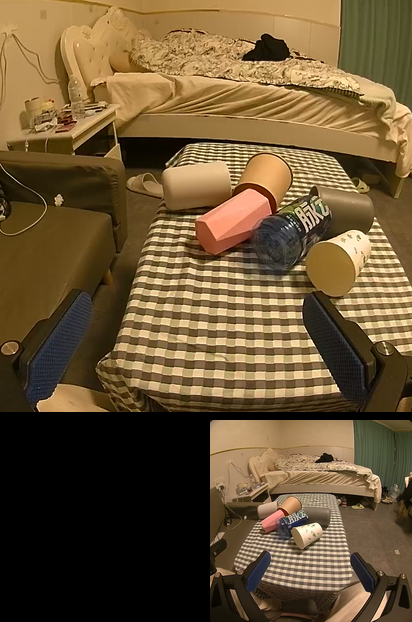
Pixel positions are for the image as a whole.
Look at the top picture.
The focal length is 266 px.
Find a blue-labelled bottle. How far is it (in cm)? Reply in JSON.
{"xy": [290, 231], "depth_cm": 30.2}
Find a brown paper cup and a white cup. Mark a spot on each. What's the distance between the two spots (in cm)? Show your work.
Brown paper cup: pixel (264, 179), depth ≈ 38.0 cm
White cup: pixel (195, 185), depth ≈ 40.0 cm
Gap across the image ≈ 10.1 cm
Depth gap = 40.0 - 38.0 = 2.0 cm
Total distance = sqrt(gap across the image^2 + depth gap^2) = sqrt(10.1^2 + 2.0^2) = 10.3 cm
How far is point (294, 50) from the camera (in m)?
1.76
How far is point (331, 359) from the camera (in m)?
0.08
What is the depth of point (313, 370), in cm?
21.9
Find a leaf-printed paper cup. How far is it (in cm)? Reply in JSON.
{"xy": [337, 262], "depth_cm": 27.3}
